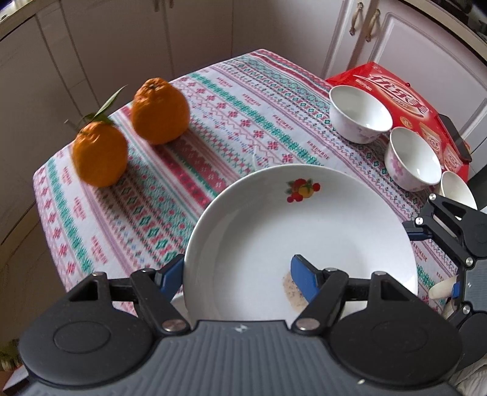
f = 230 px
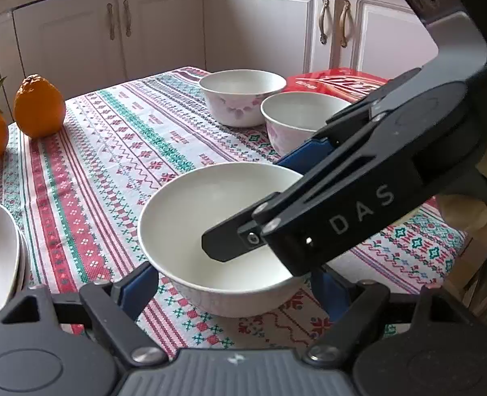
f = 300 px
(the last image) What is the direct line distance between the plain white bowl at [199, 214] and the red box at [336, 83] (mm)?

About 488 mm.

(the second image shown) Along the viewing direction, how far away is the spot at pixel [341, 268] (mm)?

About 206 mm.

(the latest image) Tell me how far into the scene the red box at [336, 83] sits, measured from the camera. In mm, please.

About 556 mm.

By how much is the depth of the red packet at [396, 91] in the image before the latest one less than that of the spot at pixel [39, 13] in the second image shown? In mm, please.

220 mm.

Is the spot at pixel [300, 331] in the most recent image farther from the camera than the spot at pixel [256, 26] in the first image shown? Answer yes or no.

No.

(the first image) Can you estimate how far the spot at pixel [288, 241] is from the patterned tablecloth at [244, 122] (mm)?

About 217 mm.

